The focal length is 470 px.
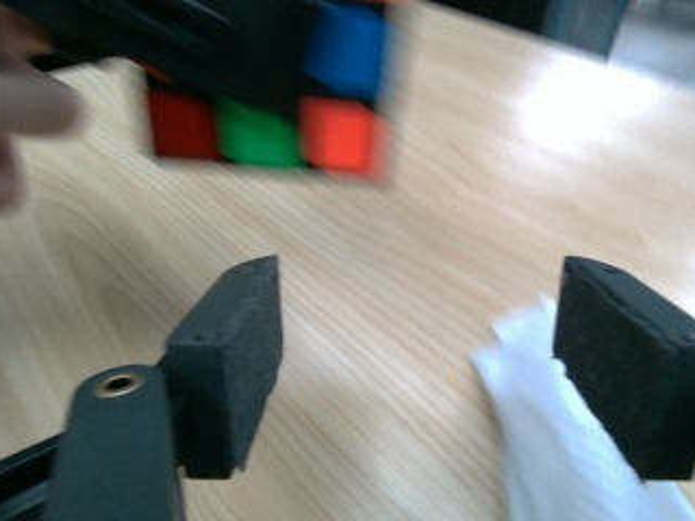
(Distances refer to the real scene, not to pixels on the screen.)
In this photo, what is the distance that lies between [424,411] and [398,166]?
0.171 metres

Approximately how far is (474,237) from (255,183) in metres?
0.133

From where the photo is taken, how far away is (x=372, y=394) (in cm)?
18.2

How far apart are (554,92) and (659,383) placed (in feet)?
1.245

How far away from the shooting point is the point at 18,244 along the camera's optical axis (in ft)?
0.809

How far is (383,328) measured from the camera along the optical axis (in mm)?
205

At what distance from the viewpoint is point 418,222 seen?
258mm

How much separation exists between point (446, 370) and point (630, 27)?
321.4 centimetres

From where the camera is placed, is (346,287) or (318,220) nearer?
(346,287)

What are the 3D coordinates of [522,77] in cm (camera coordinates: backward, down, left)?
(-41.1, -16.4, -15.7)

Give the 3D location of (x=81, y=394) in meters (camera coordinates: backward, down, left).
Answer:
(-0.066, 0.018, 0.036)

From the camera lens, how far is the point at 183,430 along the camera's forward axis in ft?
0.229

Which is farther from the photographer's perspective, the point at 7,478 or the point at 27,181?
the point at 27,181

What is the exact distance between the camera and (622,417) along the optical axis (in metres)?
0.077

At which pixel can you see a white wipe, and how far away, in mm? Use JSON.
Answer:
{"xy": [561, 433], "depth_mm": 168}

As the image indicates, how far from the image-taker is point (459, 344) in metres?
0.198

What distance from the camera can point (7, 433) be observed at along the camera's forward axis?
0.568ft

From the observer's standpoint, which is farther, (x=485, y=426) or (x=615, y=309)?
(x=485, y=426)
